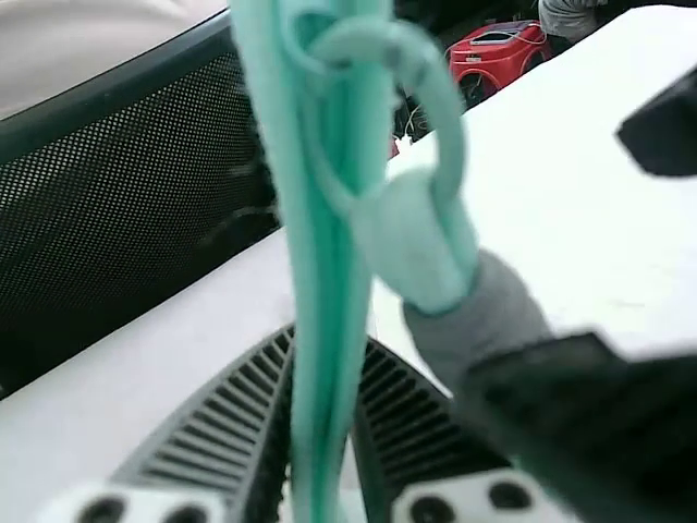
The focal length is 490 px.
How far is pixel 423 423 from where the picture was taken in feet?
0.284

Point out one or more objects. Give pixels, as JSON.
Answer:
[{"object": "dark mesh panel", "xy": [132, 196]}, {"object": "grey sleeve", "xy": [477, 316]}]

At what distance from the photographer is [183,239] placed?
47.2 cm

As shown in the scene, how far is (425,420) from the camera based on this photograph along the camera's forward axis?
0.286 ft

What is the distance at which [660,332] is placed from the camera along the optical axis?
0.836 feet
